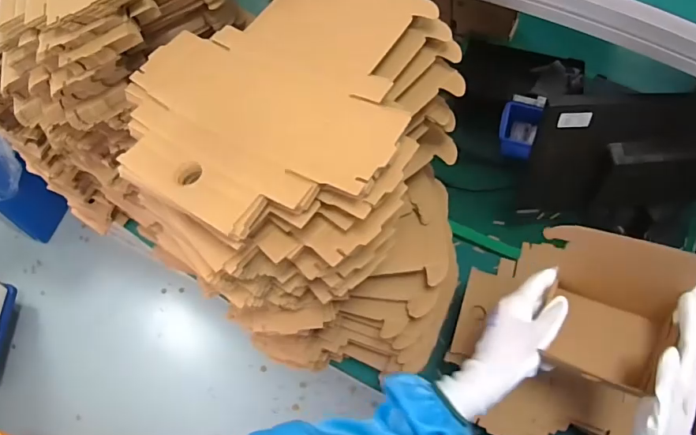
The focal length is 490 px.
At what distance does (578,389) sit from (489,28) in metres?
0.827

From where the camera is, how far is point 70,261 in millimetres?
1843

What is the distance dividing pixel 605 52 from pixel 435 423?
38.27 inches

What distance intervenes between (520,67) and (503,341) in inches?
28.20

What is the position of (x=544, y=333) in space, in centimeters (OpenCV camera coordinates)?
(17.6, 10.9, 40.7)

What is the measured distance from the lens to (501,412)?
56.9 cm

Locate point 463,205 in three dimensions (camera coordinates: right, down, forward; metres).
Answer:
(0.201, -0.018, 0.837)

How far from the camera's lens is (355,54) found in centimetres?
38.1

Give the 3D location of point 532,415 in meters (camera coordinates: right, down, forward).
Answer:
(0.239, 0.264, 0.569)

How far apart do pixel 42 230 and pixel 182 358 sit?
0.907m

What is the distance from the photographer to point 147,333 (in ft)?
5.441

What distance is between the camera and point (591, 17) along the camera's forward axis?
410mm

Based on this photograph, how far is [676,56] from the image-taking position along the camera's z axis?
1.275ft

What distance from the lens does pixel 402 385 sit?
1.373 feet

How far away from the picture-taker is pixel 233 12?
0.512m

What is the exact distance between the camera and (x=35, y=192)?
184.9 centimetres
